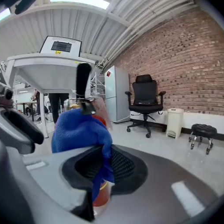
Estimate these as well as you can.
Find out if point x=156, y=102 is farther than 3 meters from the camera
True or false?
False.
Camera-to-point x=163, y=142 range? (Unit: m) Just the number.
0.67
What depth does the camera see point x=110, y=64 at? (Unit: m) Just the number.
2.74
Please tell me the depth of point x=126, y=75 as seen from the camera. (Unit: m) Just the number.
1.78
So how far away from us is point x=86, y=81 in this picture? (Unit: m) Just the number.
0.10
the depth at point x=138, y=120? (Unit: m) Just the number.
1.70
